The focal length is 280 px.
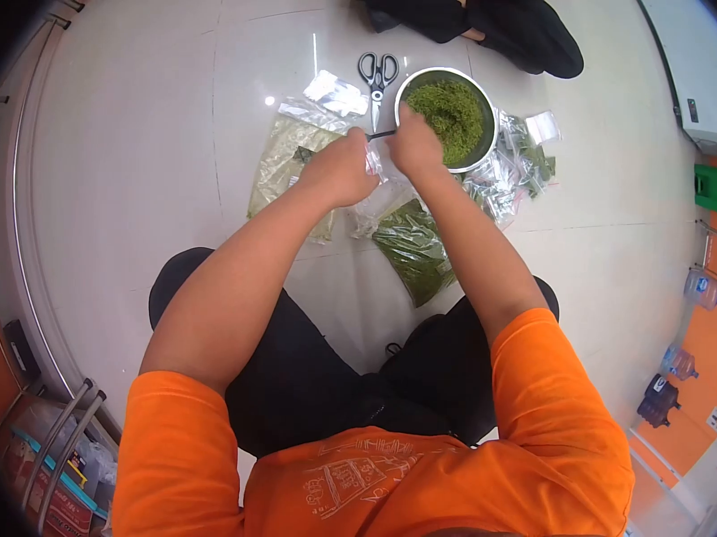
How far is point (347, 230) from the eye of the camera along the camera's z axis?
1.923 feet

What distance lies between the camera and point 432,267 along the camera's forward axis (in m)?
0.580

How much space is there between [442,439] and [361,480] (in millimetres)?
188

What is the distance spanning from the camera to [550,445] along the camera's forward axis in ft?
0.499

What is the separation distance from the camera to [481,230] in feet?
1.038

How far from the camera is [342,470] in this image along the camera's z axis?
20.8 cm

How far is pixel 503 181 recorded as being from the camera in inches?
22.53

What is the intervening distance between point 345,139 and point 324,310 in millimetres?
403

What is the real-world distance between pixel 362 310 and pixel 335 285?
0.090m

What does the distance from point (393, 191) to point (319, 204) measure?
12.96 inches

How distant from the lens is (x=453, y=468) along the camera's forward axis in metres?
0.179

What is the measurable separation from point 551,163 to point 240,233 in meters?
0.780

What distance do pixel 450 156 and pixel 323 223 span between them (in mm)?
303

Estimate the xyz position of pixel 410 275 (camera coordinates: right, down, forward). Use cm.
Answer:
(11.2, 1.4, 59.3)

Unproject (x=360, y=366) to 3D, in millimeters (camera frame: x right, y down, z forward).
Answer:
(3, 252, 680)

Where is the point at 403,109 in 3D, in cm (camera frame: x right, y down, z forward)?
(6.9, -26.4, 40.0)

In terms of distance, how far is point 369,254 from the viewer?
0.611 m

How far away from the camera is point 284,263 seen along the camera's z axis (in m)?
0.265
